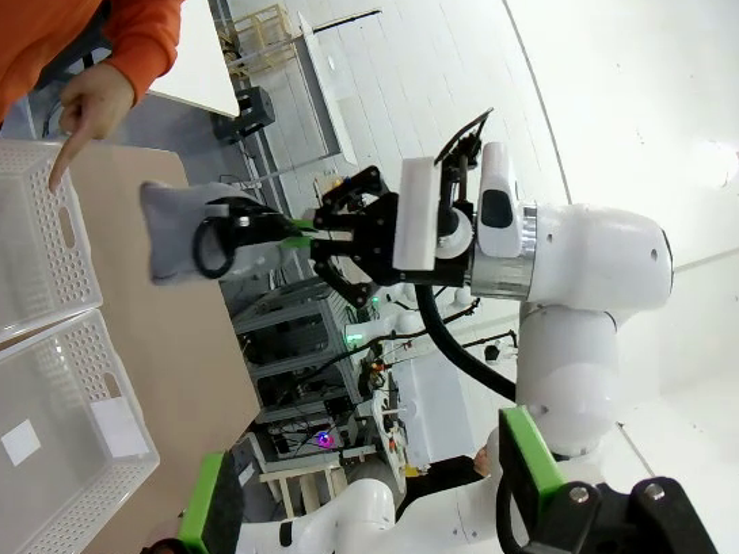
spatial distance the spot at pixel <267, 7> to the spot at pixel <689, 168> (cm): 420
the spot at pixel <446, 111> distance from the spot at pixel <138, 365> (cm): 396
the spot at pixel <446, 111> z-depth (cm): 415
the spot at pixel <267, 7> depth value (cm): 409
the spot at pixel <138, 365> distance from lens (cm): 68
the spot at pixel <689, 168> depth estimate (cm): 384
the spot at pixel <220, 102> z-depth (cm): 130
